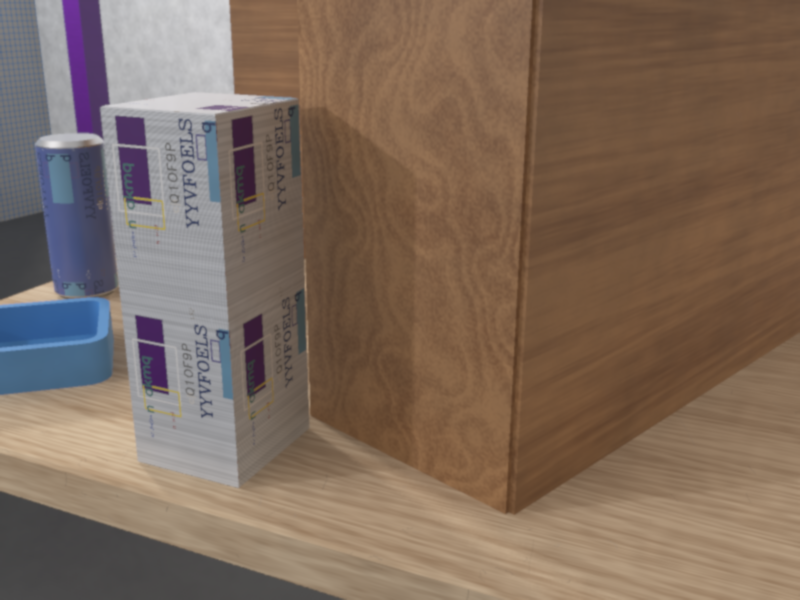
Work out whether the box at column 211, row 278 or the can at column 77, row 215 is the more distant one.
The can.
Given point column 301, row 229 and point column 207, row 24, return the one closer to the camera.
Point column 301, row 229.
How far back from the lens is point column 269, row 448?
48 cm.
How far back from point column 162, row 452 is point column 61, row 100 along the optical axis?
396 cm.
Depth estimate for point column 35, row 475, please.
49 cm.
